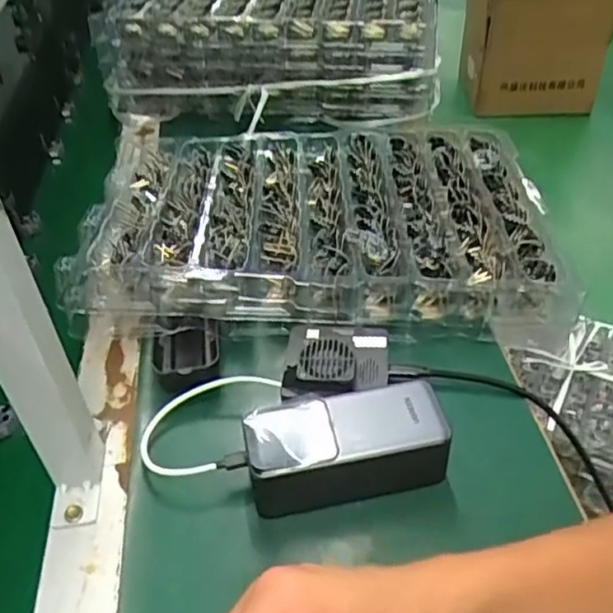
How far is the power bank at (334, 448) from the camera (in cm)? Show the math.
Opposite edges: (248, 469), (449, 426)
Physical size ~ 13.8 cm
Size in the image = sqrt((449 - 248)**2 + (469 - 426)**2) = 206 px
Focal length ~ 640 px
Depth = focal length * physical size / size in the image = 640 * 13.8 / 206 = 42.9 cm
